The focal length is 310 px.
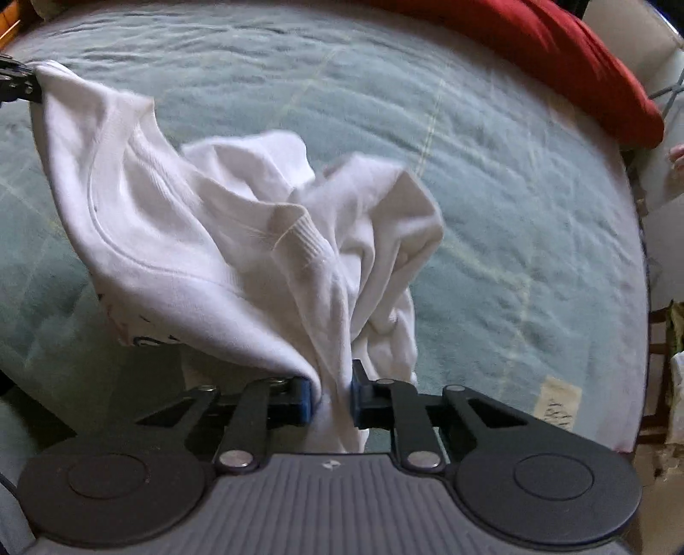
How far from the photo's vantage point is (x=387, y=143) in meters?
0.307

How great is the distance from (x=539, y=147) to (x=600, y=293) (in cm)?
23.0

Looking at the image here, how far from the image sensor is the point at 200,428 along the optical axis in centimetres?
7.0

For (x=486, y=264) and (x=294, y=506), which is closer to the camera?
(x=294, y=506)

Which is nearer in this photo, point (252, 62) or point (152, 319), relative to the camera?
point (152, 319)

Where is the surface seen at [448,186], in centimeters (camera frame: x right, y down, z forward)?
(12.4, -11.4, 30.8)

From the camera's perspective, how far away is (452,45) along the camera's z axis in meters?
0.407

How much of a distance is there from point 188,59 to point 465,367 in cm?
52.4

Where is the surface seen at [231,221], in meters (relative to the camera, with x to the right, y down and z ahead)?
(-0.046, -0.033, 0.139)

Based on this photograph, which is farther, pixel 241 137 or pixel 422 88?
pixel 422 88

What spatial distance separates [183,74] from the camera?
32.0 centimetres

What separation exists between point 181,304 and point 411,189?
0.127 meters

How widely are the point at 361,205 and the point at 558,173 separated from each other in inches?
16.07

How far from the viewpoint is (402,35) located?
394 millimetres

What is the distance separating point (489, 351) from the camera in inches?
10.80

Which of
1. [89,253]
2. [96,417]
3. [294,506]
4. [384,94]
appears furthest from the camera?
[384,94]

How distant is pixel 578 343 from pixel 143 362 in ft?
1.500

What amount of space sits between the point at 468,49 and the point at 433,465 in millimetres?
644

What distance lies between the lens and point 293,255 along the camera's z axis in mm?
117

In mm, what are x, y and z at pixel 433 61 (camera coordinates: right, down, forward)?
(158, -363, 379)

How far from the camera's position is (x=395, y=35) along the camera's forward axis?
0.391 meters

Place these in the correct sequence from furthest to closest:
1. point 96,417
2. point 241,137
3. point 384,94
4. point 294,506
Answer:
point 384,94 → point 241,137 → point 96,417 → point 294,506

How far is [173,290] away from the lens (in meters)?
0.115
